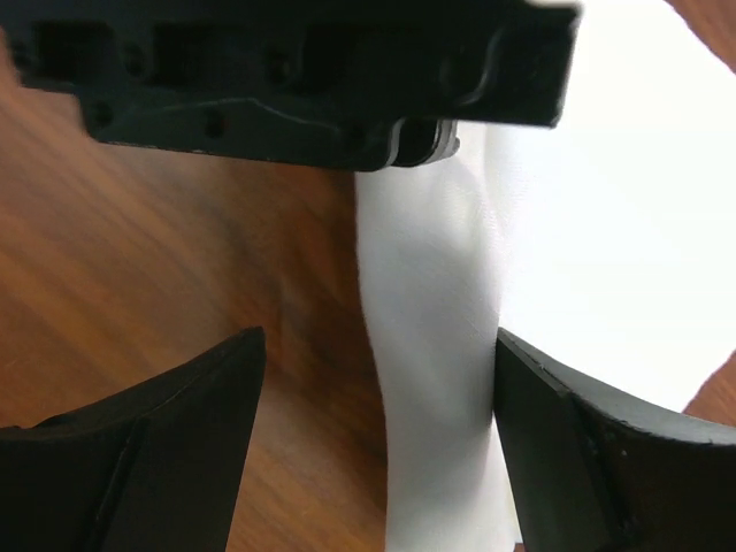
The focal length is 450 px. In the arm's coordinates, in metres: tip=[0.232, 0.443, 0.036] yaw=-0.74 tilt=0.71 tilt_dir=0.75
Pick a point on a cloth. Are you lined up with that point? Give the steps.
Cloth: at (583, 235)
Going straight down, the gripper lands at: (371, 331)
Gap right in the image ≈ 0.079 m
Gap up in the image ≈ 0.033 m
Image right, in the arm's axes = (cos(yaw), sin(yaw)) = (cos(-0.74), sin(-0.74)) = (0.738, -0.674)
Image up, in the arm's axes = (-sin(yaw), cos(yaw)) = (0.674, 0.738)
Move = gap right × image right + gap up × image up = 0.079 × (0.738, -0.674) + 0.033 × (0.674, 0.738) = (0.081, -0.029) m
New position = tip + move = (0.232, 0.443) + (0.081, -0.029) = (0.313, 0.414) m
Distance to move = √(0.081² + (-0.029)²) = 0.086 m
Lined up (within 0.02 m)? 0.086 ≥ 0.02, so no
